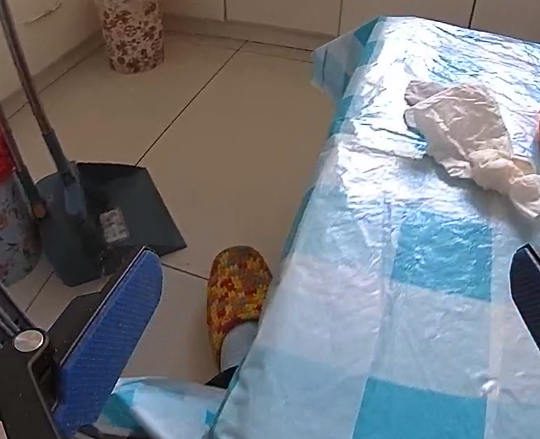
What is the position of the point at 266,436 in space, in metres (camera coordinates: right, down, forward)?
(-0.004, 0.089, 0.161)

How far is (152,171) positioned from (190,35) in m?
0.665

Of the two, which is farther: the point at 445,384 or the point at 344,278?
the point at 344,278

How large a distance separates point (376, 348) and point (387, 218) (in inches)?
3.34

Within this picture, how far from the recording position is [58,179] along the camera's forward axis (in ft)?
2.442

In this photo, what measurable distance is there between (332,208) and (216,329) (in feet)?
1.376

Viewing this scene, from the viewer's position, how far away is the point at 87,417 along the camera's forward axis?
0.255ft

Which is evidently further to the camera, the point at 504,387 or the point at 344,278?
the point at 344,278

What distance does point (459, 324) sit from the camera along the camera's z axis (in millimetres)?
196

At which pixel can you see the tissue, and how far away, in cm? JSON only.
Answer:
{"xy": [471, 135], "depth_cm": 28.1}

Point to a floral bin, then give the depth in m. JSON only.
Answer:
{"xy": [129, 18], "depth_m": 1.072}

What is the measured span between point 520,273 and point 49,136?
675mm

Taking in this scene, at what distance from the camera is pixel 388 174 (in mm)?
271

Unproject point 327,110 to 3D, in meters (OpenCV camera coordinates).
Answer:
(0.146, -0.278, 1.082)

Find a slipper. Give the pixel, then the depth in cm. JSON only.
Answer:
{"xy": [235, 290], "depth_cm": 62.4}

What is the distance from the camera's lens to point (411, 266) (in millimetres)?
222

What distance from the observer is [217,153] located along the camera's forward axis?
971mm

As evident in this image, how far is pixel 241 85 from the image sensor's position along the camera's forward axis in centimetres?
115.8

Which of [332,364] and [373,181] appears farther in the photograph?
[373,181]

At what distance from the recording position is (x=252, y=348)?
0.195 metres
